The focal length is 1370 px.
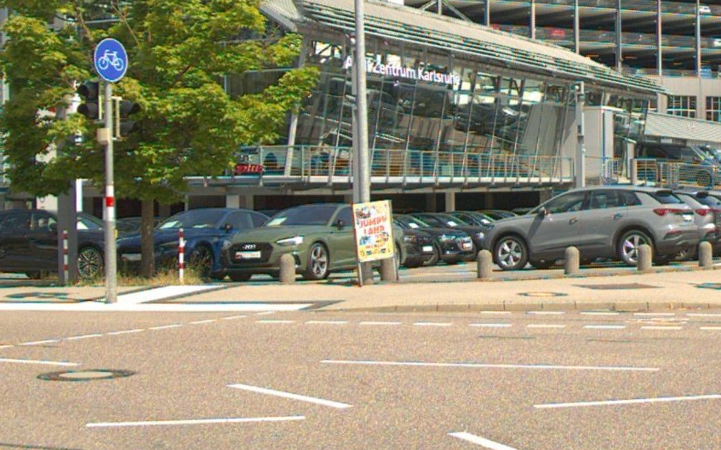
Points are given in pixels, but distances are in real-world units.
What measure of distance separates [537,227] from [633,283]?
18.9ft

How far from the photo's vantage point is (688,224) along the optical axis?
89.4 feet

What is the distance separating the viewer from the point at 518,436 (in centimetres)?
886

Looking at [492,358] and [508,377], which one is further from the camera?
[492,358]

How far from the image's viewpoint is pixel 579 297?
20123 mm

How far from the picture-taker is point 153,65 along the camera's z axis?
75.1 ft

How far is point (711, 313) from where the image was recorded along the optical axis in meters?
18.0

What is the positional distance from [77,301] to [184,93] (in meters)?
3.61

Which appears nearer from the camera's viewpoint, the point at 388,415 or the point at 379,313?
the point at 388,415

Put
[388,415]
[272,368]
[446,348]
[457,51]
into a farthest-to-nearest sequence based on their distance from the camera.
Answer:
1. [457,51]
2. [446,348]
3. [272,368]
4. [388,415]

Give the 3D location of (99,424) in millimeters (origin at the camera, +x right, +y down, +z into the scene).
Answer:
(-1789, 1314, 9895)

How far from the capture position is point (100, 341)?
16.0 meters

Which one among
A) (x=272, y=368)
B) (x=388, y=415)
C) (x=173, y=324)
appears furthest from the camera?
(x=173, y=324)

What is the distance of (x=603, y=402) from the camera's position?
10.1 m

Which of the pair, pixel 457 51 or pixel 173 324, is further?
pixel 457 51

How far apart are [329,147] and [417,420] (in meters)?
34.3

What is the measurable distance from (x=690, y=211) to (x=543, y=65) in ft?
100

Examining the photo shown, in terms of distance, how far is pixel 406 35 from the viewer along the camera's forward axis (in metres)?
50.5

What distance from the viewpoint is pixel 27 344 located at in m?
15.9

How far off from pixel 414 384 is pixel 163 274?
13.0m

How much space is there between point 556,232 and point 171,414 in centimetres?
1873

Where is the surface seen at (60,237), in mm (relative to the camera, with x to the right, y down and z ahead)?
(-5524, 209, 26555)

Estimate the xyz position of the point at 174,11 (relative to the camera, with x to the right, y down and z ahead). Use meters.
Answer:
(-2.98, -3.30, 22.72)
